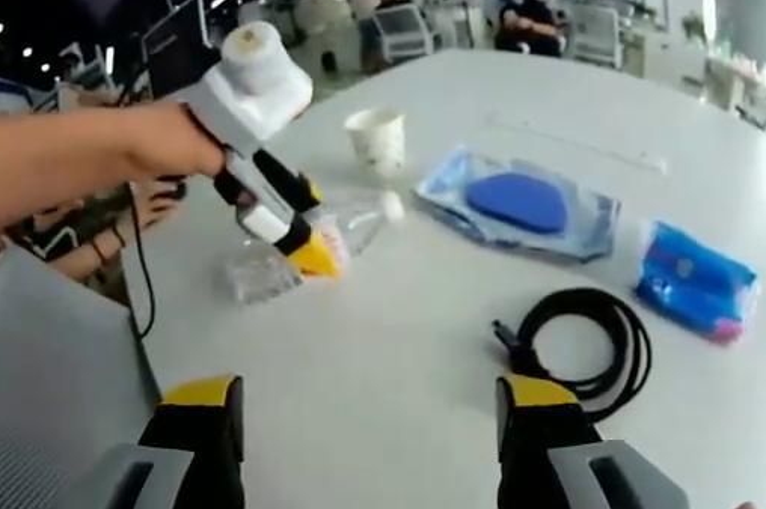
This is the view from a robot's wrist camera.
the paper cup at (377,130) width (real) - 6 cm.
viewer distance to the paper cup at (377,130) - 34 cm.
